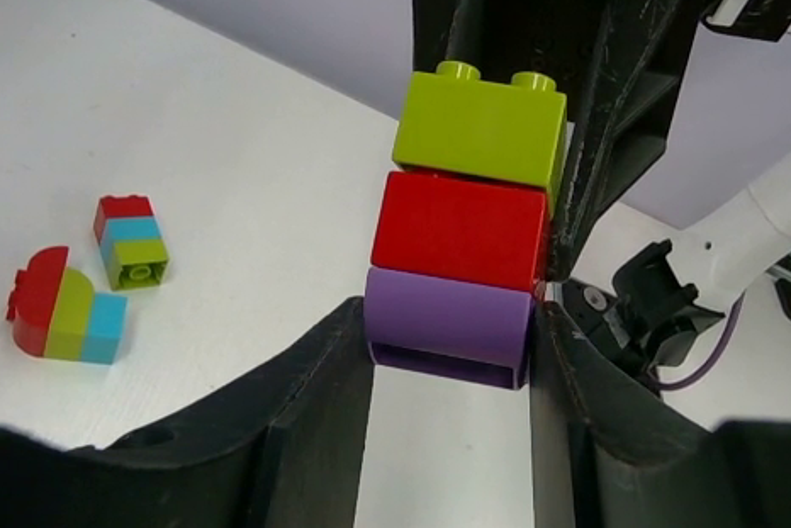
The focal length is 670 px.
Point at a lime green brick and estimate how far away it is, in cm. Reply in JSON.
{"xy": [465, 126], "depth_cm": 13.0}
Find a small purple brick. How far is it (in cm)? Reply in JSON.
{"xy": [438, 326], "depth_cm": 12.5}
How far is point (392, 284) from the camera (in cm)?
12.6
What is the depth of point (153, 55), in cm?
61.1
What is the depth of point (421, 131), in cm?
13.2
